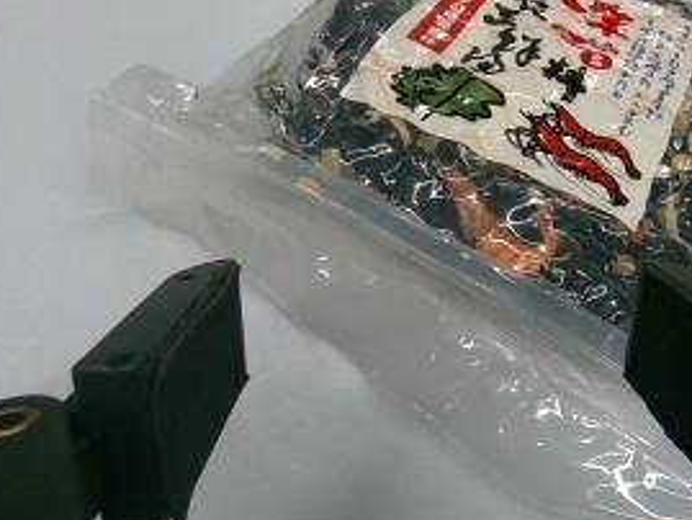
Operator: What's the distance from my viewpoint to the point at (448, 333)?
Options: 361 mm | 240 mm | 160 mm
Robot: 160 mm
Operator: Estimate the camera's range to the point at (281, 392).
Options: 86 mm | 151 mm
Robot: 151 mm
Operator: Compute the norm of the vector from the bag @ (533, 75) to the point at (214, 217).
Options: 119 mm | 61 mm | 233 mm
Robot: 119 mm
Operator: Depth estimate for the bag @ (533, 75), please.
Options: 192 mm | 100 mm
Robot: 192 mm
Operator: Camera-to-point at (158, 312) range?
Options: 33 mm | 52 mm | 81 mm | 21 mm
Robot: 81 mm
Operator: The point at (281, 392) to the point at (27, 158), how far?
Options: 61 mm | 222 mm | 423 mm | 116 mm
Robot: 116 mm
